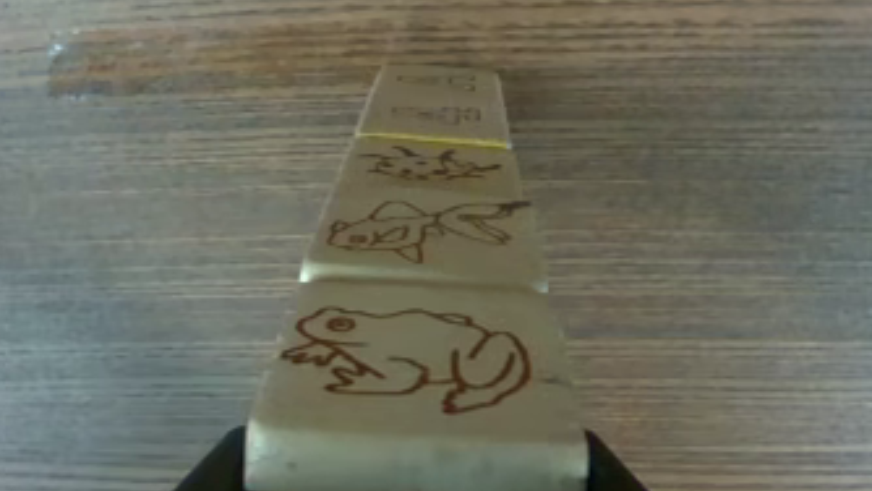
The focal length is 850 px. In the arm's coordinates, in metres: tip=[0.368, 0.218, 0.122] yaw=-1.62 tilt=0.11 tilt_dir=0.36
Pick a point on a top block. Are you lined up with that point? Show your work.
Top block: at (432, 103)
Spot straight below the gripper: (413, 467)
Gap right in the image ≈ -0.001 m
Gap up in the image ≈ 0.016 m
Image right, in the arm's axes = (cos(yaw), sin(yaw)) = (cos(-1.62), sin(-1.62)) = (-0.049, -0.999)
Image up, in the arm's axes = (-sin(yaw), cos(yaw)) = (0.999, -0.049)
Move = gap right * image right + gap up * image up = -0.001 * (-0.049, -0.999) + 0.016 * (0.999, -0.049) = (0.016, 0.000) m
New position = tip + move = (0.368, 0.218) + (0.016, 0.000) = (0.384, 0.218) m
Distance to move = sqrt(0.016^2 + 0.000^2) = 0.016 m
Lined up (within 0.02 m)? 0.016 < 0.02, so yes
